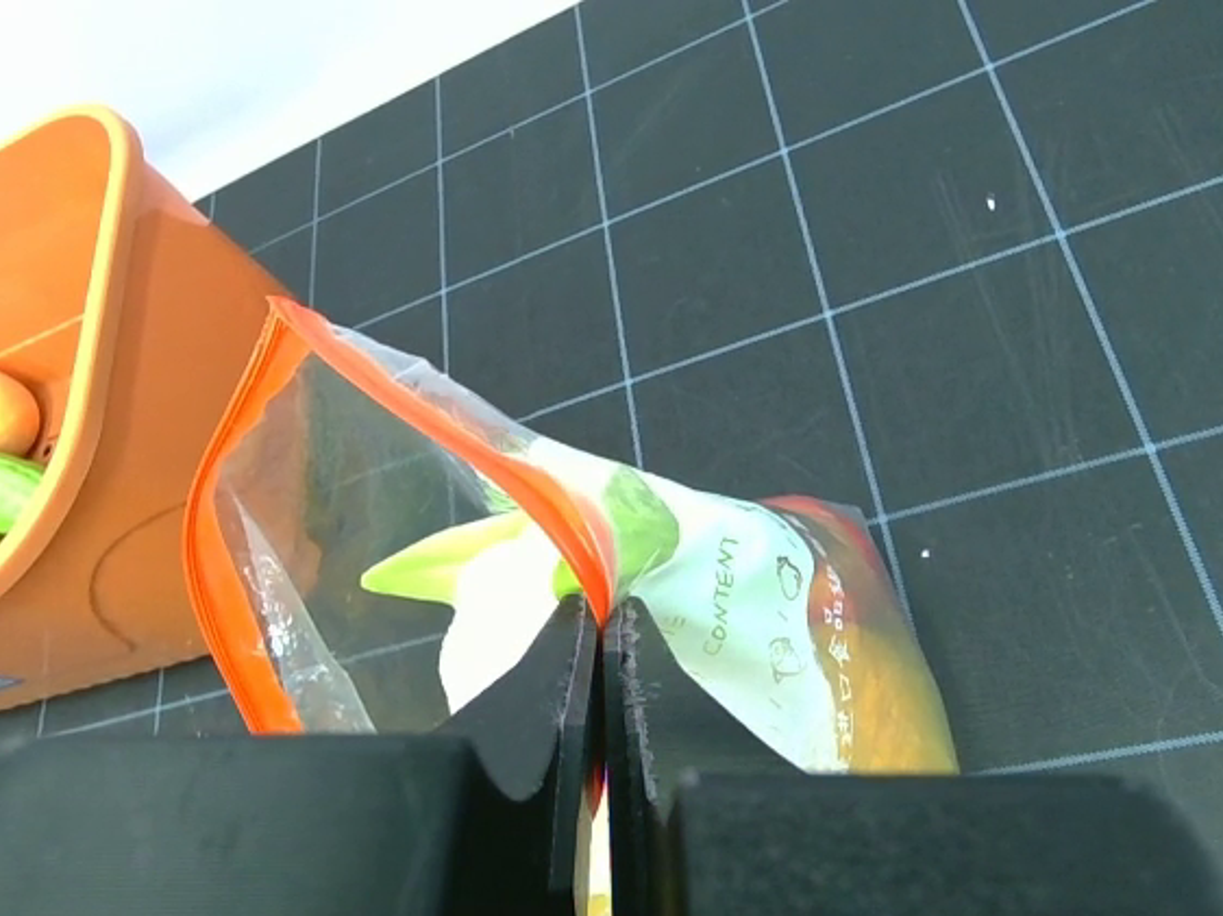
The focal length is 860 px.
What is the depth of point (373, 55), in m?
0.601
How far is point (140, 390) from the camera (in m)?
0.370
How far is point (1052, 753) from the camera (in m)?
0.308
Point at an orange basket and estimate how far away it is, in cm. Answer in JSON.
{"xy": [70, 273], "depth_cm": 52.7}
